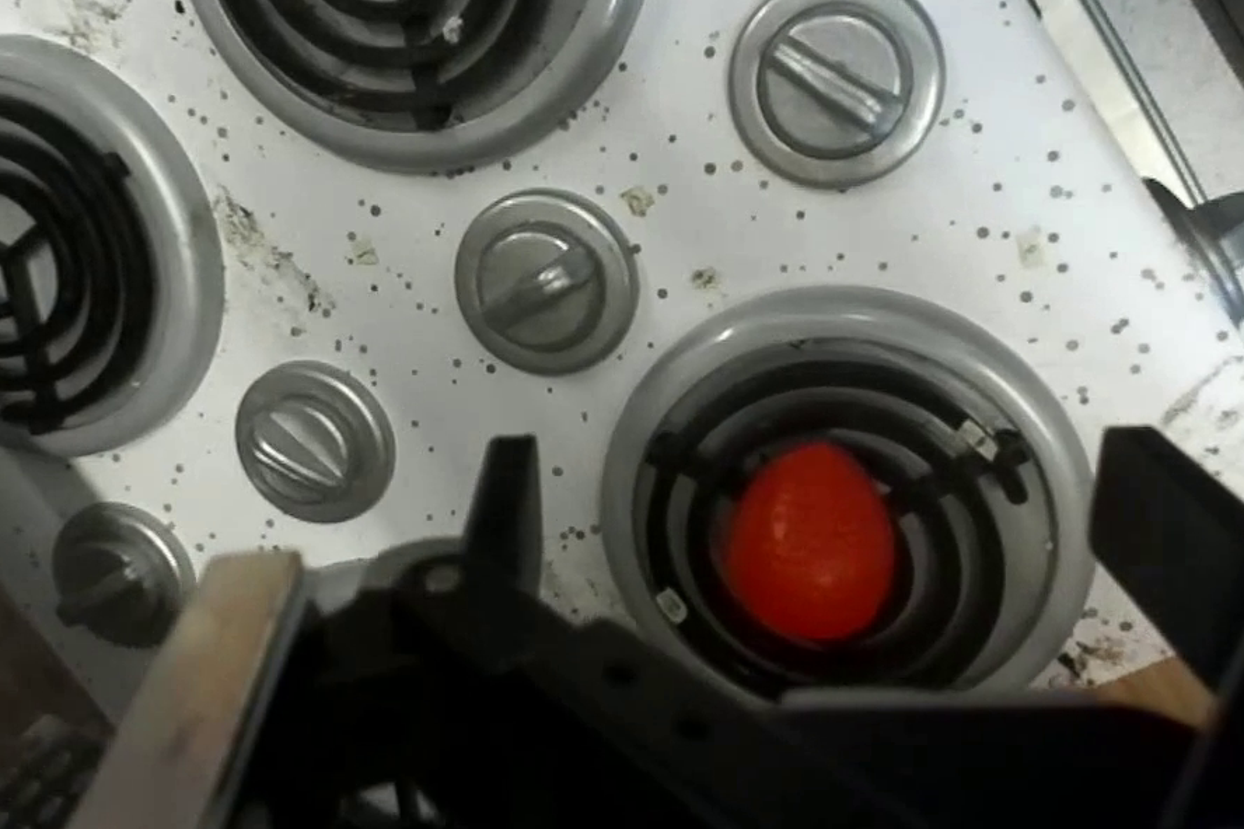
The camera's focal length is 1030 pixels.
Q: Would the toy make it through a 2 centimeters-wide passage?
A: no
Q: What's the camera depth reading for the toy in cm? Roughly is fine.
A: around 26 centimeters
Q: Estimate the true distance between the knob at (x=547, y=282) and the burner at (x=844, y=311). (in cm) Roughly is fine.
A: around 8 centimeters
